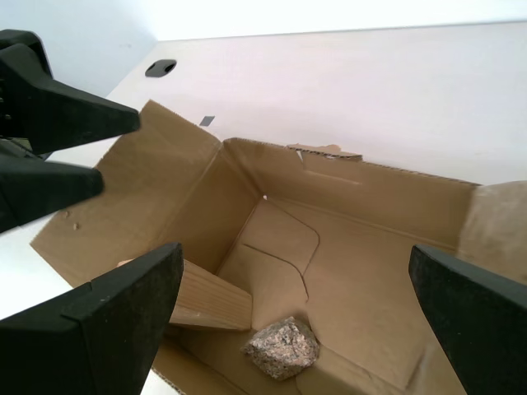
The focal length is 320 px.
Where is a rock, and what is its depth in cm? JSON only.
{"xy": [282, 348], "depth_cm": 27.0}
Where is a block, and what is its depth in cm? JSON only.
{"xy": [210, 304], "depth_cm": 25.8}
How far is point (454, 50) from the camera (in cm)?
41.6
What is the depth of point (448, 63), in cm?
40.8
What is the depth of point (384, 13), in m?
0.472
